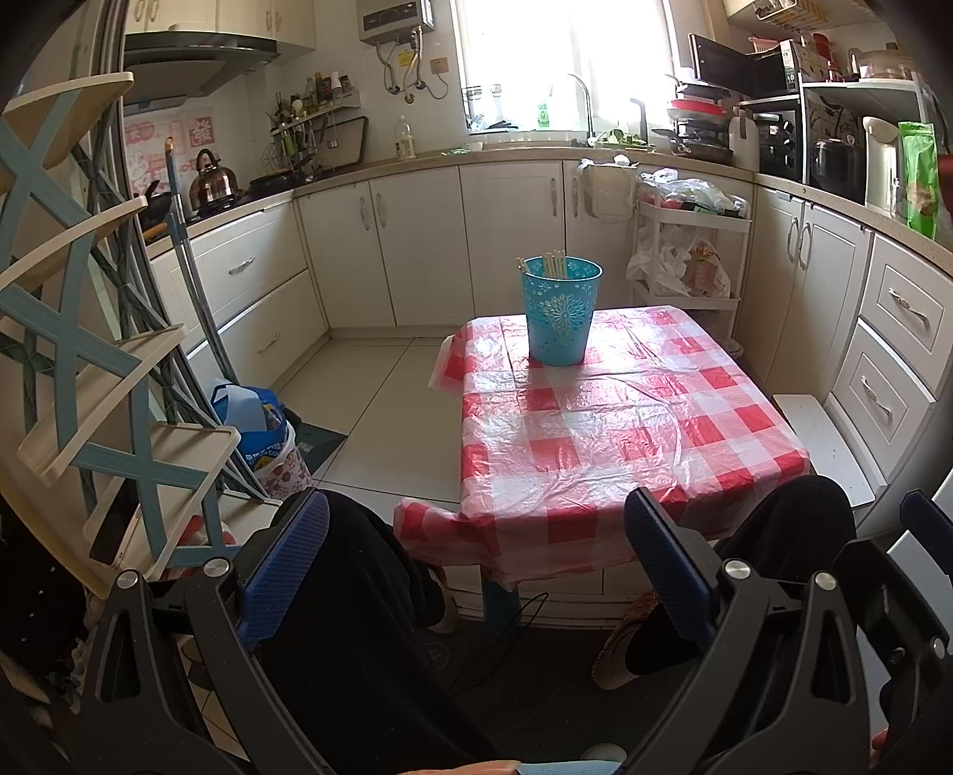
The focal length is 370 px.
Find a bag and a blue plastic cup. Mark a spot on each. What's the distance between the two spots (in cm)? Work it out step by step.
Bag: pixel (261, 434), depth ≈ 71.9 cm
Blue plastic cup: pixel (560, 317), depth ≈ 55.6 cm
Difference in the image plane ≈ 64.7 cm
Depth difference = 71.9 − 55.6 = 16.3 cm
Straight-line distance = √(difference in the image plane² + depth difference²) = √(64.7² + 16.3²) = 66.7 cm
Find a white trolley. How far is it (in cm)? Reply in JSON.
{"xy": [693, 219], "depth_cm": 85.7}
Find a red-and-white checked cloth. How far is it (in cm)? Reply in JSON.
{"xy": [619, 434], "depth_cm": 46.3}
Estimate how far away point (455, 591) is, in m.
0.711
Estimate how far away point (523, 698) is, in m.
0.496
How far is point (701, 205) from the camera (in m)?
0.831
